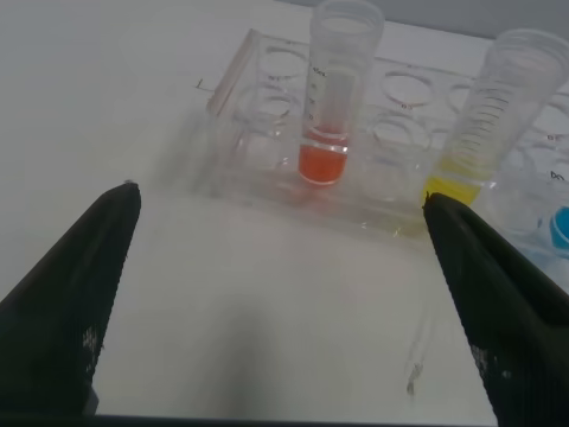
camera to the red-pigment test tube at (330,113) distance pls I'd estimate 0.203 m.
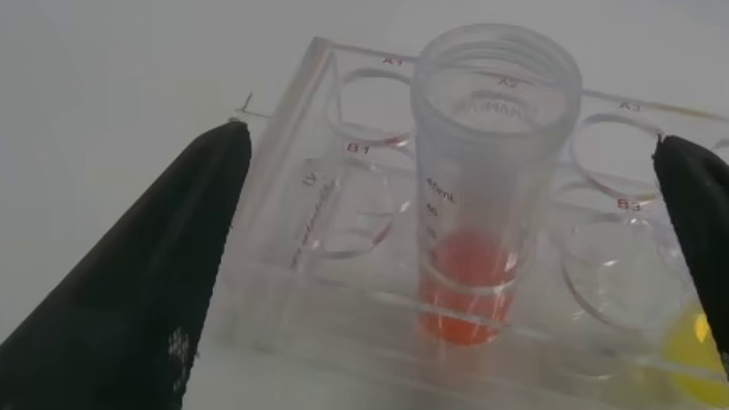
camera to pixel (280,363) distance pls I'd estimate 0.193 m.
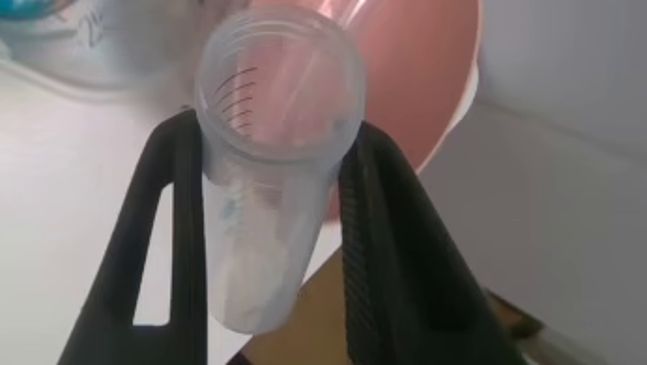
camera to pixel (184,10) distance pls I'd estimate 0.279 m.
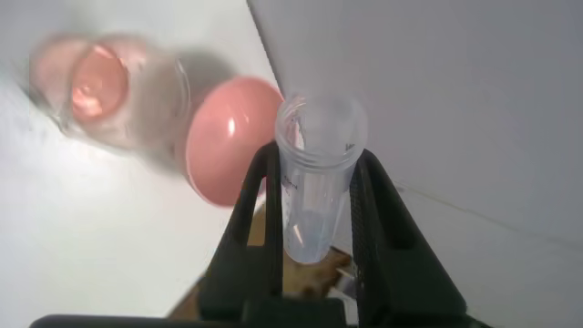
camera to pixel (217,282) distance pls I'd estimate 0.071 m.
